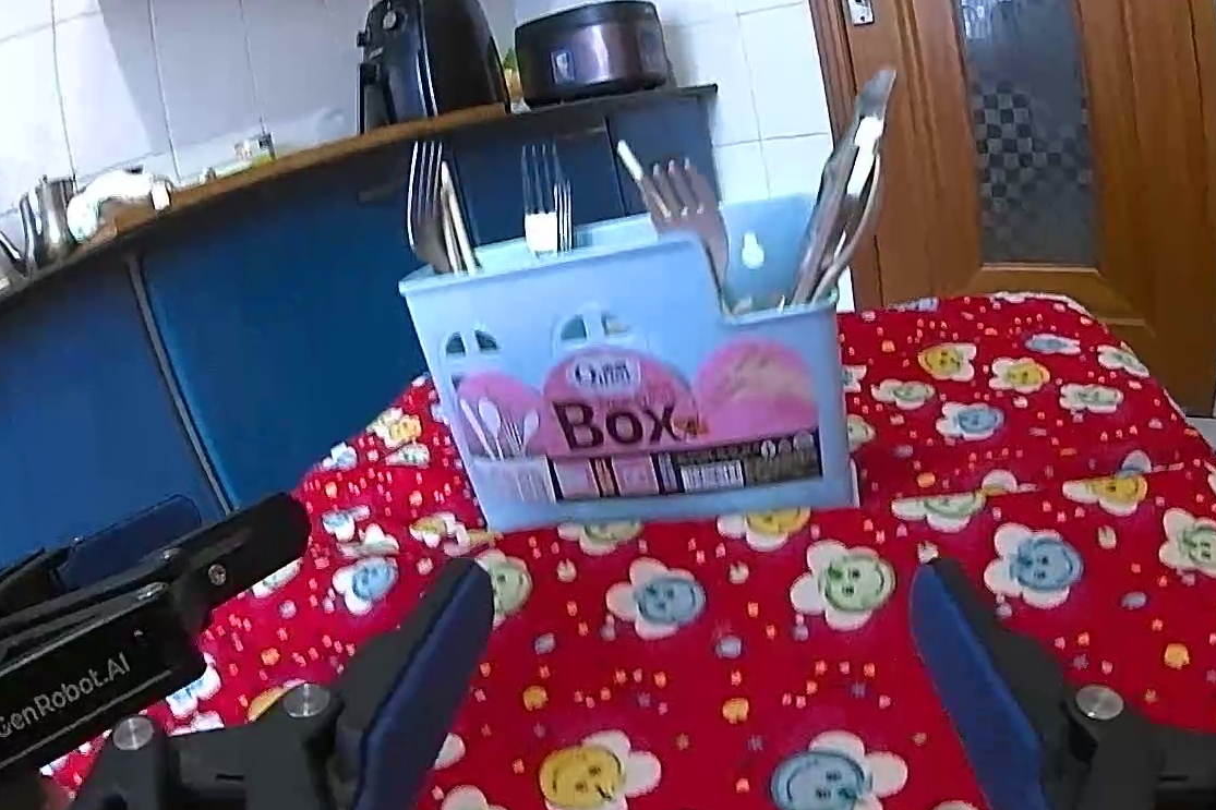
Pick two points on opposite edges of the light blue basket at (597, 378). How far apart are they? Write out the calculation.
Real span ≈ 14.3 cm
Edges: (607, 223), (647, 520)
Span in the image = √((647 - 607)² + (520 - 223)²) = 300 px
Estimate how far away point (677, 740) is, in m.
0.195
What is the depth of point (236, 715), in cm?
21.6
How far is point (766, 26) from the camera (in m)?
1.314
